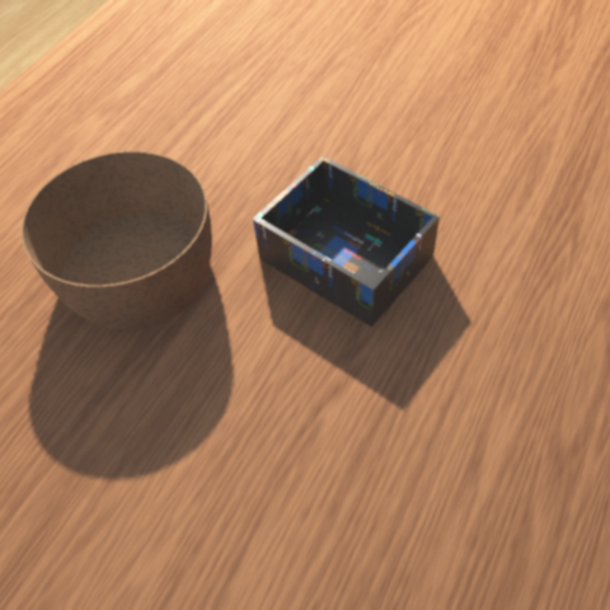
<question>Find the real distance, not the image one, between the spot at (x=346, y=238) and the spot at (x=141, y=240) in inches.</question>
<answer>6</answer>
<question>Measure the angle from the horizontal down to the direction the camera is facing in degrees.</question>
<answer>54</answer>
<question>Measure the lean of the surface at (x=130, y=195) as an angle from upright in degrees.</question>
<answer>11</answer>
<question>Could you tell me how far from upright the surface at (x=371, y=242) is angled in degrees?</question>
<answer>90</answer>
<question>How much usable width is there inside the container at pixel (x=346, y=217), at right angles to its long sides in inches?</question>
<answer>3</answer>
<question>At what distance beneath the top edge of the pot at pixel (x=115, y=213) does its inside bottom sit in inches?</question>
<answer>2</answer>
